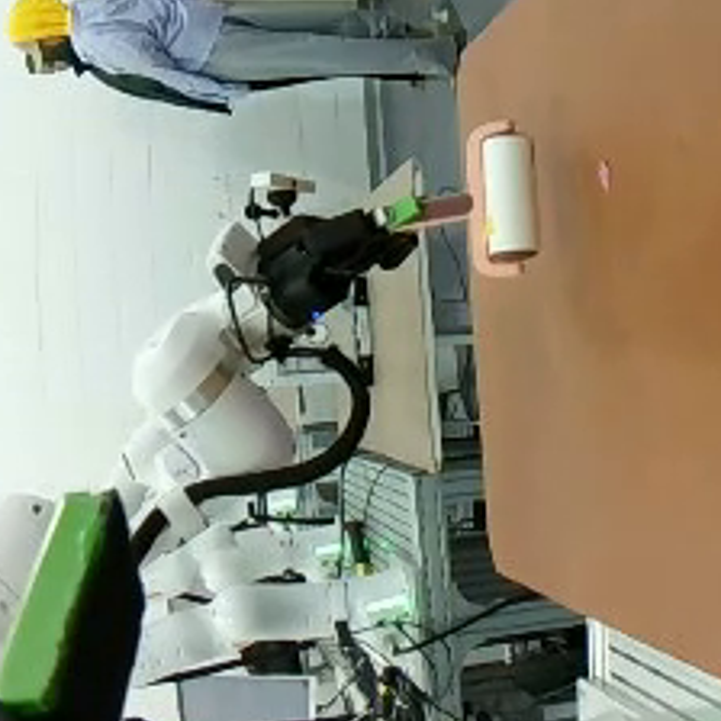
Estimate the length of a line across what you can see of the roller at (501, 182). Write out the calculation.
True size ≈ 13.4 cm
Opposite edges: (499, 120), (506, 275)
Size in the image = √((506 - 499)² + (275 - 120)²) = 155 px
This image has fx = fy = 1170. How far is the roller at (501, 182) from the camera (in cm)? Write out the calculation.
Distance = focal length · true size / size in the image = 1170 · 13.4 / 155 = 101.1 cm
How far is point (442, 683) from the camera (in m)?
2.121
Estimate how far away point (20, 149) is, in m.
3.779
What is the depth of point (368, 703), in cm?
229.3
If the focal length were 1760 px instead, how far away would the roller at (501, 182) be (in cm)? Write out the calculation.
Distance = focal length · true size / size in the image = 1760 · 13.4 / 155 = 152.2 cm
